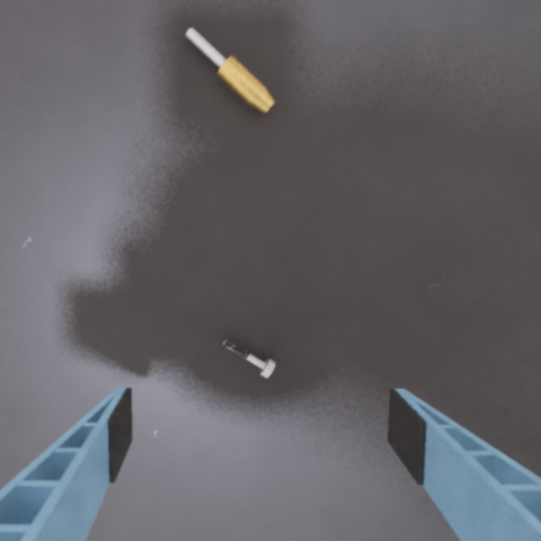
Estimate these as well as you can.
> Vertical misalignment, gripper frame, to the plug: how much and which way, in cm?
11.0 cm up
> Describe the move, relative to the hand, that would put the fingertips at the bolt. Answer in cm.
0.0 cm left, 0.5 cm up and 4.3 cm forward
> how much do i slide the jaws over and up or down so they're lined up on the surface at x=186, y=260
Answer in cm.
2.6 cm left and 4.3 cm up
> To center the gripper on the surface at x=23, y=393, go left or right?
Left
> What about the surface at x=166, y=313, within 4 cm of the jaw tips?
No
